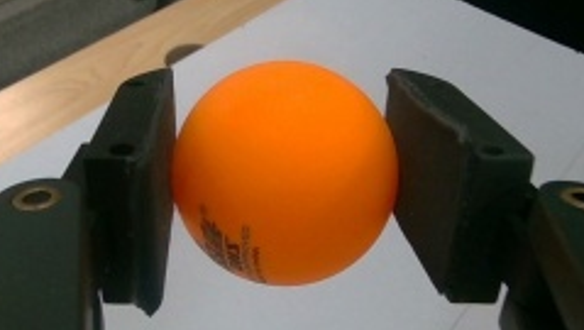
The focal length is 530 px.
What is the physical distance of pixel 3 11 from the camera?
165.4 cm

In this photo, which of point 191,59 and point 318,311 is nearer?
point 318,311

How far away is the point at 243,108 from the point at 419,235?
1.62 inches

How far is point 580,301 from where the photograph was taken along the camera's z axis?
0.065 metres

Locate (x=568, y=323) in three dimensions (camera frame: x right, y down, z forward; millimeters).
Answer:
(33, 19, 67)

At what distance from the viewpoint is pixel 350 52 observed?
1.620 ft

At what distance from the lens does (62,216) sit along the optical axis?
0.070 metres

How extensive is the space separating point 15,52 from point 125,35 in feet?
3.961

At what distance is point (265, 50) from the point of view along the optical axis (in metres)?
0.486

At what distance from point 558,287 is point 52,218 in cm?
6.7

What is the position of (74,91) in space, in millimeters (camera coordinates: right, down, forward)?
(-196, -66, 458)

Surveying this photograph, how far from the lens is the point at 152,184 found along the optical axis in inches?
3.34

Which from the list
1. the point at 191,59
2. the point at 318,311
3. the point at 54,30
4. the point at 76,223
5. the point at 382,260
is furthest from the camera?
the point at 54,30

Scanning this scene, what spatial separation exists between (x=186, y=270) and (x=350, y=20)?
31.6cm

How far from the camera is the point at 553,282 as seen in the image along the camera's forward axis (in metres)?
0.072

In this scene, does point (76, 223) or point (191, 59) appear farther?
point (191, 59)

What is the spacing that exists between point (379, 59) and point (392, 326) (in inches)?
10.19

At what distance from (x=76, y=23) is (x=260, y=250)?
68.95 inches

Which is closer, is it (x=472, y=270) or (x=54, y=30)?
(x=472, y=270)

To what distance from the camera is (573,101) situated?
474mm

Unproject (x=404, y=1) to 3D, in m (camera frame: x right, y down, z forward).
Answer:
(0.116, -0.171, 0.561)

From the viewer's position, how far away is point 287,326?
306 millimetres

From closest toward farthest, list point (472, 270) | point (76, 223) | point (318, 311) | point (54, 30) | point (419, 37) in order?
1. point (76, 223)
2. point (472, 270)
3. point (318, 311)
4. point (419, 37)
5. point (54, 30)
